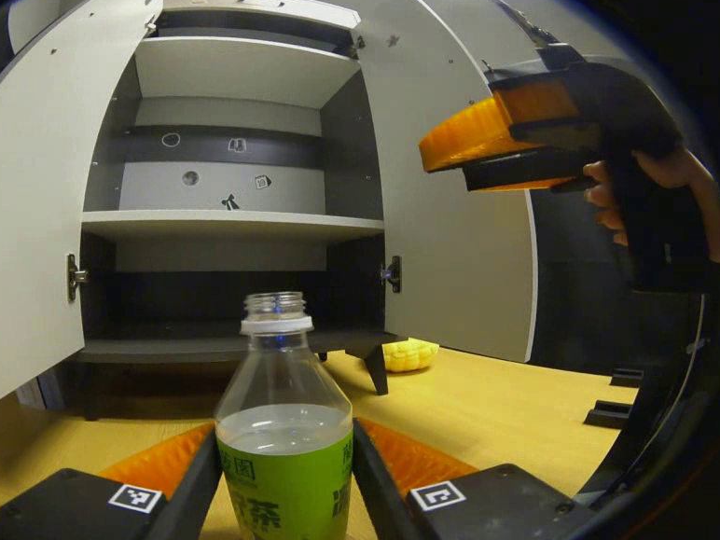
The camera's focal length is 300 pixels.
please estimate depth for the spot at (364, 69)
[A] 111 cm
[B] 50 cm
[B] 50 cm
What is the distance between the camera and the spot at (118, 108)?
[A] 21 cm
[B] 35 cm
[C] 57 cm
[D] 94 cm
[B] 35 cm
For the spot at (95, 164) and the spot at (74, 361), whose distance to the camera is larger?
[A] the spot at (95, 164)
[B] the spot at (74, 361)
[A] the spot at (95, 164)
